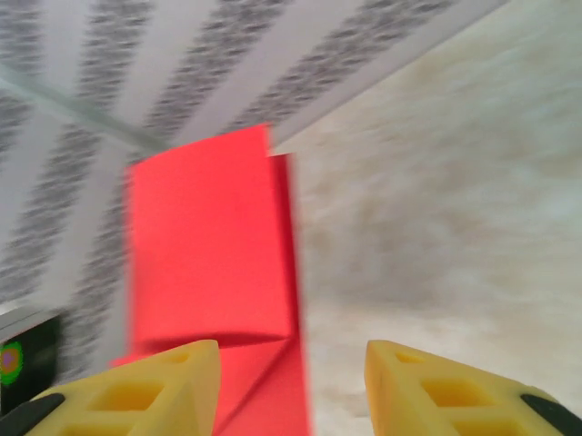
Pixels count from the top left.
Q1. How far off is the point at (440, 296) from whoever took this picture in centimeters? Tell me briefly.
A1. The camera is 31.6 centimetres from the point at (440, 296).

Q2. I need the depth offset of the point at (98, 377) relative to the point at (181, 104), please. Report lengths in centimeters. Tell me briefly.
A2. -53.8 centimetres, approximately.

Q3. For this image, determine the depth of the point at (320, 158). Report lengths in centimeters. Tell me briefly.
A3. Somewhere near 56.1 centimetres.

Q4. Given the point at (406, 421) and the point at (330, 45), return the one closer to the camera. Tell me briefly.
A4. Pretty sure it's the point at (406, 421).

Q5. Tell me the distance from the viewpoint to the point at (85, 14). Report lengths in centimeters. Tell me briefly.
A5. 46.2 centimetres, roughly.

